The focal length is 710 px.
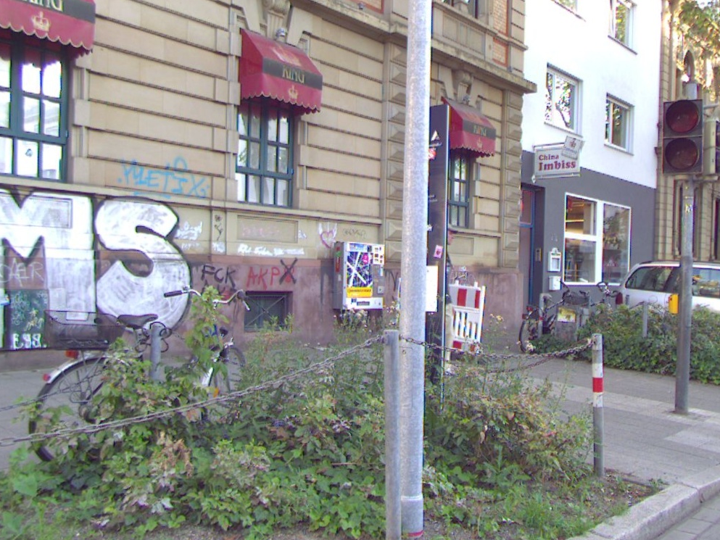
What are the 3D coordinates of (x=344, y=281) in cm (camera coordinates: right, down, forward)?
(-25, 17, 1128)

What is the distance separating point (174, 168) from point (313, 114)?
8.95 feet

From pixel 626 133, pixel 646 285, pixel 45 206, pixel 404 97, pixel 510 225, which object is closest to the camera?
pixel 404 97

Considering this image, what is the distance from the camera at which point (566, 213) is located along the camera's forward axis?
2129 centimetres

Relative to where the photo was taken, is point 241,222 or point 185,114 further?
point 241,222

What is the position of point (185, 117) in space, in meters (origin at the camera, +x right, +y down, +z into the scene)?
(-2.27, -1.91, 9.37)

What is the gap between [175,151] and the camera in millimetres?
9228

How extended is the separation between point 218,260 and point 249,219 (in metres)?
0.85

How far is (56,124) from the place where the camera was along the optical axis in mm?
8171

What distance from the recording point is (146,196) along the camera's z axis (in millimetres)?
8948

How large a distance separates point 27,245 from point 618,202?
16.7 metres

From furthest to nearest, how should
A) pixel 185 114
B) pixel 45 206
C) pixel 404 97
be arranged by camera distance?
pixel 185 114 > pixel 45 206 > pixel 404 97

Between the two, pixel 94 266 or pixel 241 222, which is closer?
pixel 94 266

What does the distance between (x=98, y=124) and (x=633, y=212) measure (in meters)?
16.6

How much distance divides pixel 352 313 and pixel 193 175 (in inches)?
209

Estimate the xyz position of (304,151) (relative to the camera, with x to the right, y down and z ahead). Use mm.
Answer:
(-846, -1729, 10907)

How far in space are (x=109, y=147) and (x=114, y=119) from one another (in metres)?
0.35

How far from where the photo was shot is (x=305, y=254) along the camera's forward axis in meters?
11.0

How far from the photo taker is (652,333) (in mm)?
10281

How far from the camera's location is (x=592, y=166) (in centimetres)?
1882

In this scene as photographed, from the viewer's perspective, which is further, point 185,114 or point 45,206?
point 185,114

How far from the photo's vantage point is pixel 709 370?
9527 millimetres

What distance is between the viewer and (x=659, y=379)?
9.19 m
